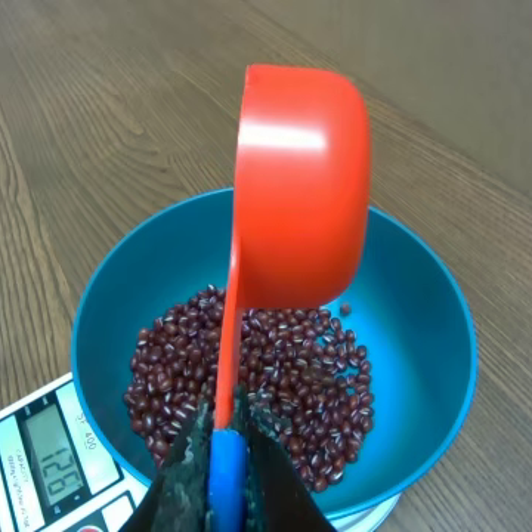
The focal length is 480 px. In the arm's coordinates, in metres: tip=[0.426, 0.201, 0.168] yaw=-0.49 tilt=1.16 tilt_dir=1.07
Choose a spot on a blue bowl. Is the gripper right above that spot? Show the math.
Blue bowl: at (411, 318)
Spot straight below the gripper: (240, 440)
Gap right in the image ~ 0.085 m
Gap up in the image ~ 0.102 m
Image right, in the arm's axes = (cos(yaw), sin(yaw)) = (cos(-0.49), sin(-0.49)) = (0.882, -0.471)
Image up, in the arm's axes = (-sin(yaw), cos(yaw)) = (0.471, 0.882)
Move = gap right * image right + gap up * image up = 0.085 * (0.882, -0.471) + 0.102 * (0.471, 0.882) = (0.123, 0.050) m
Goal = tip + move = (0.426, 0.201) + (0.123, 0.050) = (0.549, 0.251) m
Distance to move = sqrt(0.123**2 + 0.050**2) = 0.133 m
Lined up (within 0.02 m)? 0.133 >= 0.02, so no
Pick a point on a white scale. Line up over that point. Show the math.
White scale: at (62, 486)
Spot straight below the gripper: (240, 440)
Gap right in the image ~ -0.087 m
Gap up in the image ~ 0.038 m, after correcting for the viewing angle (in raw pixels, the point is below the landing spot)
Image right, in the arm's axes = (cos(yaw), sin(yaw)) = (cos(-0.49), sin(-0.49)) = (0.882, -0.471)
Image up, in the arm's axes = (-sin(yaw), cos(yaw)) = (0.471, 0.882)
Move = gap right * image right + gap up * image up = -0.087 * (0.882, -0.471) + 0.038 * (0.471, 0.882) = (-0.059, 0.074) m
Goal = tip + move = (0.426, 0.201) + (-0.059, 0.074) = (0.367, 0.275) m
Distance to move = sqrt((-0.059)**2 + 0.074**2) = 0.095 m
Already lined up (within 0.02 m)? 0.095 >= 0.02, so no
